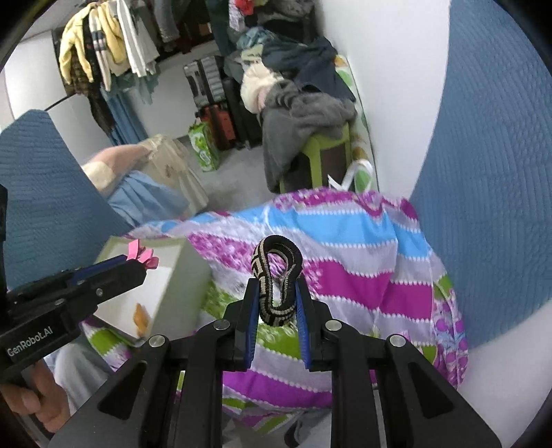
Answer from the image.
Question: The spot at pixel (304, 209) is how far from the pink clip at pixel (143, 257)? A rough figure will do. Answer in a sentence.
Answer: The actual distance between the pink clip at pixel (143, 257) and the spot at pixel (304, 209) is close to 354 mm.

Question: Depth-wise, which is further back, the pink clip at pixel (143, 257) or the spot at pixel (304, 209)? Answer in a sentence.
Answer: Between the spot at pixel (304, 209) and the pink clip at pixel (143, 257), the one that lies farther from the camera is the spot at pixel (304, 209).

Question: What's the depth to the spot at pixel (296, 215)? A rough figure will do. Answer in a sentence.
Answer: The depth of the spot at pixel (296, 215) is 427 mm.

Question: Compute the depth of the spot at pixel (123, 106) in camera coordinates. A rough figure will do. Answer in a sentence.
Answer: From the lens, the spot at pixel (123, 106) is about 1548 mm away.

